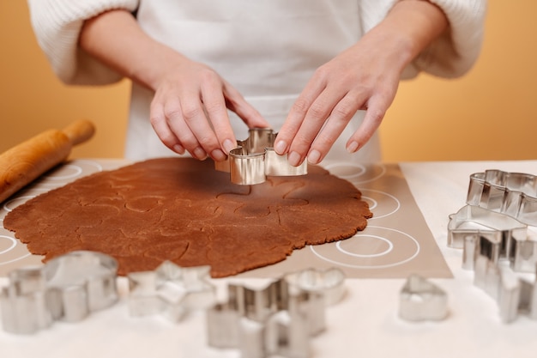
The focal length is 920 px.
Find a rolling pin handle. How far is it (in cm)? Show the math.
Location: (79, 131)
Edge pixels: (65, 135), (94, 126)
Size in the image = √((94 − 65)² + (135 − 126)²) = 30 px
Real size ≈ 3.2 cm
Distance = focal length × real size / size in the image = 920 × 3.2 / 30 = 98.1 cm
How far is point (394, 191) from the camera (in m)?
0.822
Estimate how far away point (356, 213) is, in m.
0.757
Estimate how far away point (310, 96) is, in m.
0.776
